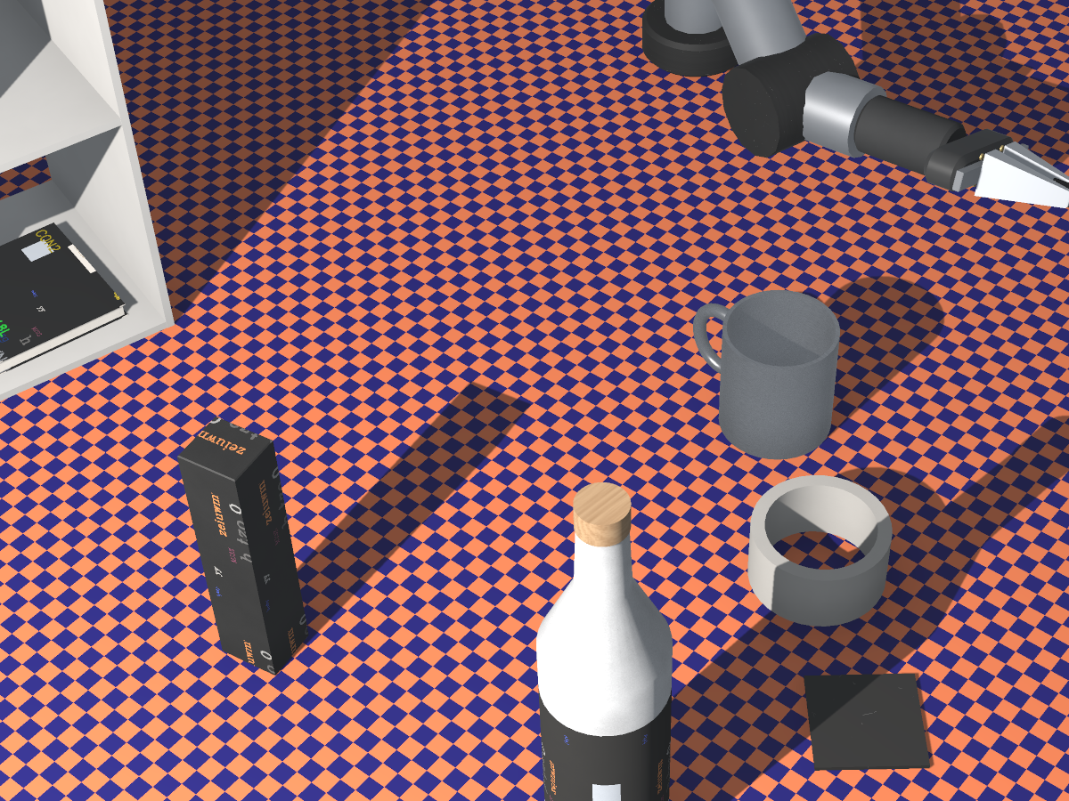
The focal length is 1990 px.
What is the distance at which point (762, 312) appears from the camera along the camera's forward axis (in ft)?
4.803

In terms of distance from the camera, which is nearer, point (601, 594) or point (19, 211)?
point (601, 594)

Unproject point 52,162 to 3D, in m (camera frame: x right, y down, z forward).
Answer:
(-0.408, -0.201, 1.686)

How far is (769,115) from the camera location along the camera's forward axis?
153.7 cm

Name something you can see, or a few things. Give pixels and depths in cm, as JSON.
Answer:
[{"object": "tile", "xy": [866, 722], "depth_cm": 128.8}]

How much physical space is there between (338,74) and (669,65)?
0.302 metres

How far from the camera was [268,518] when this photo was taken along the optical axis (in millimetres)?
1251

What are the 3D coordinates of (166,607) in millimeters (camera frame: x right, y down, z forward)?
(-255, 143, 1380)

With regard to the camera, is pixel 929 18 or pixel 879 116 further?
pixel 929 18

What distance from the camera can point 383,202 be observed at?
1.686 metres

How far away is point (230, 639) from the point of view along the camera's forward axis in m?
1.334

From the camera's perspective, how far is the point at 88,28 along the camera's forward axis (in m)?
1.410

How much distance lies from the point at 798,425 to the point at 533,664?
0.269m

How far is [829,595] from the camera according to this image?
4.349 feet

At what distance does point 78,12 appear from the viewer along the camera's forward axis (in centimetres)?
141.4

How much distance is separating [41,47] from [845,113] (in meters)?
0.611

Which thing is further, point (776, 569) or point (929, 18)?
point (929, 18)

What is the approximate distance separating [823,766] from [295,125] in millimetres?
797
